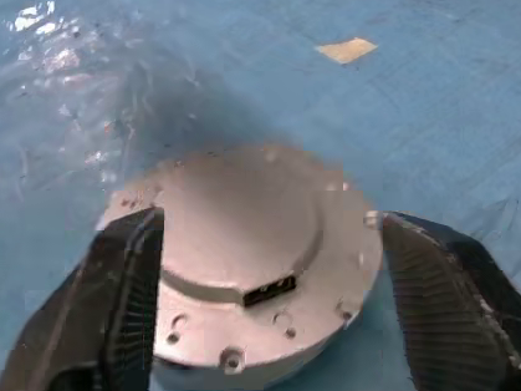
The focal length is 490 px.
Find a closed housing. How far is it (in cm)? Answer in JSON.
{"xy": [254, 351], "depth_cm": 13.8}
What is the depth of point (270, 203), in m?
0.167
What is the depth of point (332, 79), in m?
0.265
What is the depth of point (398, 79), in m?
0.252
